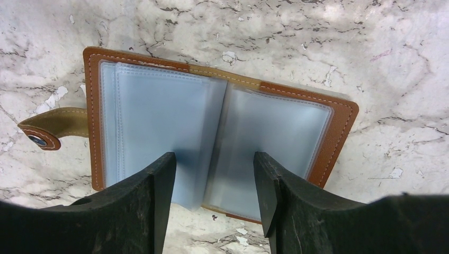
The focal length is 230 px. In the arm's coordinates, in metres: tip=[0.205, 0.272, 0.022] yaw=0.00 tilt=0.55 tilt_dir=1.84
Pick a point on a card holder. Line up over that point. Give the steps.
Card holder: at (159, 116)
Where the gripper would land: (216, 154)
Gap right in the image ≈ -0.032 m
Gap up in the image ≈ 0.028 m
Image right, in the arm's axes = (cos(yaw), sin(yaw)) = (cos(0.00), sin(0.00)) = (1.000, 0.000)
Image up, in the arm's axes = (-sin(yaw), cos(yaw)) = (0.000, 1.000)
Move = gap right × image right + gap up × image up = -0.032 × (1.000, 0.000) + 0.028 × (0.000, 1.000) = (-0.032, 0.028) m
Target = tip + move = (0.205, 0.272) + (-0.032, 0.028) = (0.173, 0.300) m
Length of the move = √((-0.032)² + 0.028²) = 0.043 m
Lined up before moving (within 0.02 m)? 0.043 ≥ 0.02, so no
